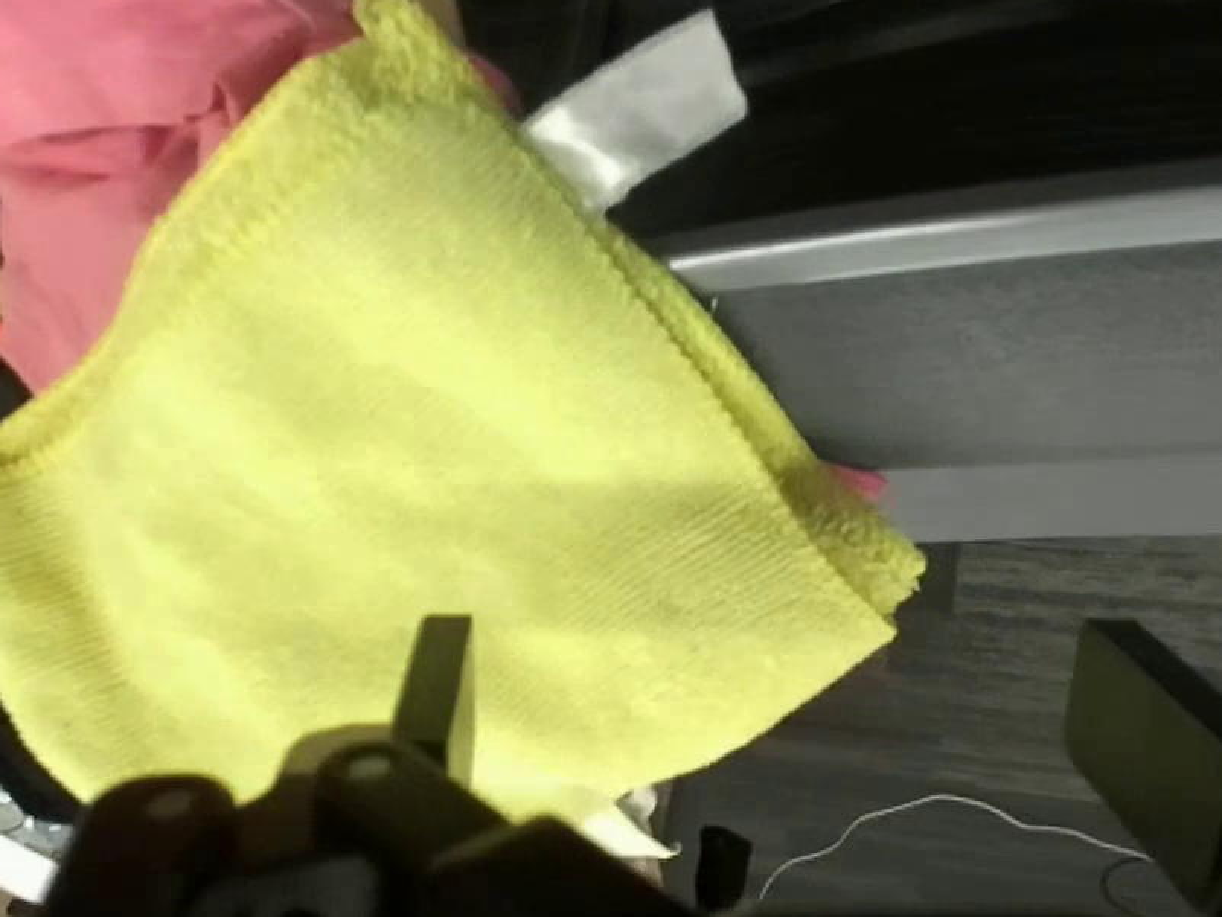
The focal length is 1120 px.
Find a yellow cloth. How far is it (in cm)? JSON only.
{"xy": [409, 415], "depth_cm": 18.9}
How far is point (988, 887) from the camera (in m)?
2.39
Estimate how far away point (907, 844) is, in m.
2.35
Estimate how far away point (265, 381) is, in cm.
18.9
